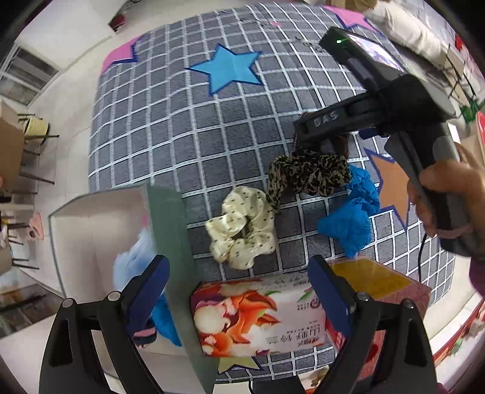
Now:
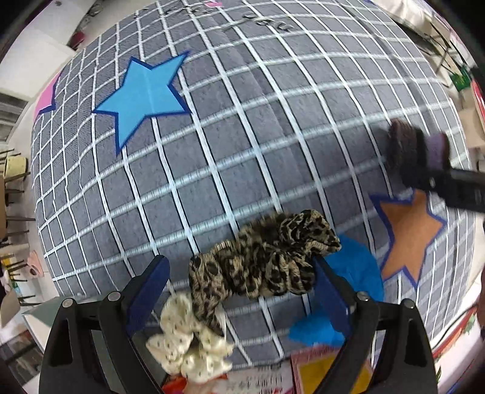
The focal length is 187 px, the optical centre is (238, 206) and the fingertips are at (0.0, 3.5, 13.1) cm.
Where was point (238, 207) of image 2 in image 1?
[289, 138]
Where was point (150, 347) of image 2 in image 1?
[210, 224]
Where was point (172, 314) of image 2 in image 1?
[235, 197]
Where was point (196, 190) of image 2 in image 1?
[264, 125]
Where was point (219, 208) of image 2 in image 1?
[277, 136]
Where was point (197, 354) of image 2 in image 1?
[246, 240]
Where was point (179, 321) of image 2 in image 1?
[241, 203]
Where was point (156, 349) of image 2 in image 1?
[215, 226]
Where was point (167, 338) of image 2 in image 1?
[228, 216]
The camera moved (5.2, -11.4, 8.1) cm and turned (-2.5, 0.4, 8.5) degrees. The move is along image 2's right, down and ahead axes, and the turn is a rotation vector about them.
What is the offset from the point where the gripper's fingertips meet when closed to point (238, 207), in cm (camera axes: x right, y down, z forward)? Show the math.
Match in image 1: (289, 138)
Lens distortion: too large to triangulate
Depth by eye ≈ 14.9 cm
Right of the camera = (x - centre x) · depth / focal length = (238 - 238) · 14.9 / 187 = 0.0 cm
Down from the camera = (y - centre y) · depth / focal length = (207 - 206) · 14.9 / 187 = 0.1 cm
From the fingertips = (right, down, depth) - fingertips = (0.0, 0.1, 14.9) - (0.0, 3.5, 13.1) = (0.0, -3.4, 1.8) cm
Is that point where the fingertips would close? no
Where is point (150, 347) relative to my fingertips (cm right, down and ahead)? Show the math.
Match in image 1: (210, 224)
Lens distortion: too large to triangulate
Depth by eye ≈ 12.1 cm
Right of the camera ≈ -8.0 cm
Down from the camera ≈ 12.9 cm
From the fingertips = (right, down, depth) - fingertips = (-8.0, 12.9, 12.1) - (0.0, 3.5, 13.1) = (-8.0, 9.4, -1.0) cm
Is that point where the fingertips would close? no
